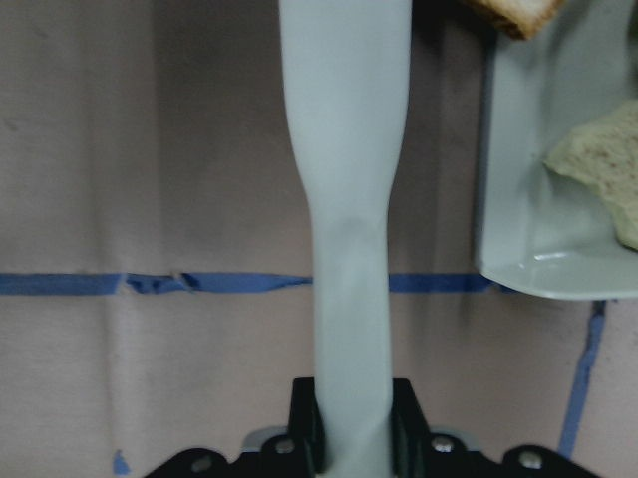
Compare pixel x=461, y=165 with pixel x=593, y=439: which one is closer to the camera?
Answer:
pixel x=461, y=165
What distance separates pixel x=548, y=313 from the camera (millimeters)? Leave out the unit.
Answer:
240
If I'm looking through this camera, how far away is pixel x=45, y=289 (millimeters)? Leave out the unit.
Answer:
198
From this vantage point, how far off is pixel x=496, y=297 (millimeters)? Leave out the unit.
Answer:
233
Estimate depth: pixel x=478, y=247. In millimeters, please. Leave out the unit.
Answer:
223
I want to know how far pixel x=496, y=297 is from pixel x=461, y=165. In millimeters, please. Leave out the unit.
Answer:
71
